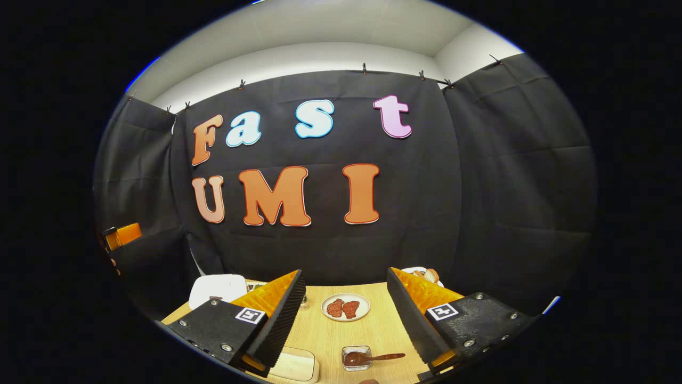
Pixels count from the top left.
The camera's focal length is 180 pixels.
1. What is the true 3D distance from the spot at pixel (x=373, y=106) to the spot at pixel (x=272, y=143)?
approx 21.1 in
2. what's the real distance the spot at pixel (x=309, y=301) to the spot at pixel (x=279, y=96)
They're about 45.3 in apart.
3. need distance the spot at pixel (x=277, y=223) to the spot at pixel (x=364, y=175)
It comes to 18.7 in.
4. Is the spot at pixel (x=309, y=301) further away from the camera than the spot at pixel (x=373, y=106)? Yes or no?
no
